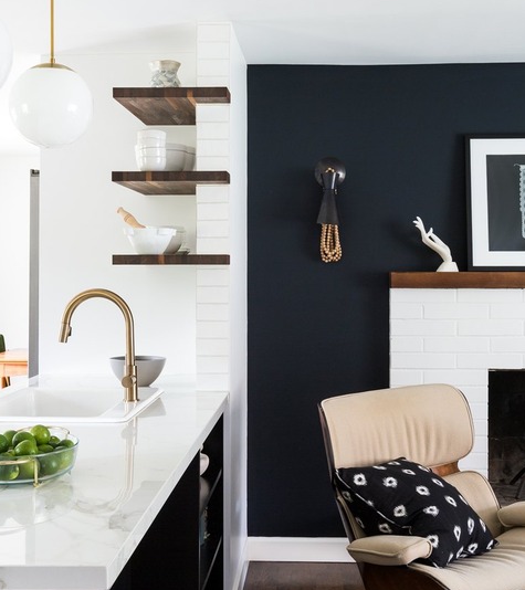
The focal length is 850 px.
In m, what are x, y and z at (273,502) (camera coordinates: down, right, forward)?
(1.02, 0.05, 4.13)

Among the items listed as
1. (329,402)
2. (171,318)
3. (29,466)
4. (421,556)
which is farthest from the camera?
(171,318)

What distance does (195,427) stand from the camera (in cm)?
256

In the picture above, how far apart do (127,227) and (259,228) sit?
0.71 metres

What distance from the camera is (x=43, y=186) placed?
3.84 meters

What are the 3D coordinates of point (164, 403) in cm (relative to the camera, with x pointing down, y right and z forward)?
(39, -35, 305)

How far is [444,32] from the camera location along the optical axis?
3632mm

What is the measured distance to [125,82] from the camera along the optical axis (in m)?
3.86

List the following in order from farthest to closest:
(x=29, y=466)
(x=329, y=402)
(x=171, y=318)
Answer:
(x=171, y=318), (x=329, y=402), (x=29, y=466)

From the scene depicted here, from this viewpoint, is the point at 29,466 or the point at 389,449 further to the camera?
the point at 389,449

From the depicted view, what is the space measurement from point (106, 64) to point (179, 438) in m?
2.10

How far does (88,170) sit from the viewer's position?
3.83 meters

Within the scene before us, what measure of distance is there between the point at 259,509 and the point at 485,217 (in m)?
1.80

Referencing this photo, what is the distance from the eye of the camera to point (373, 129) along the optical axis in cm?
418

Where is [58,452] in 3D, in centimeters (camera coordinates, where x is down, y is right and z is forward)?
(35, -45, 186)

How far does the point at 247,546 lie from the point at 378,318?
4.24 feet

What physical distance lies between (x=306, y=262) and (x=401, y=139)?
755 mm

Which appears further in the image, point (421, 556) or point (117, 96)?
point (117, 96)

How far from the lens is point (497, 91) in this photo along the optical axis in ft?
13.6

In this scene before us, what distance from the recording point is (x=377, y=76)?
13.7 feet

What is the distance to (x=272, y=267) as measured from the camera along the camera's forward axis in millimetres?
4180

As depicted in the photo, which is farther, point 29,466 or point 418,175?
point 418,175

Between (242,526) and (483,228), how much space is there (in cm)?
183
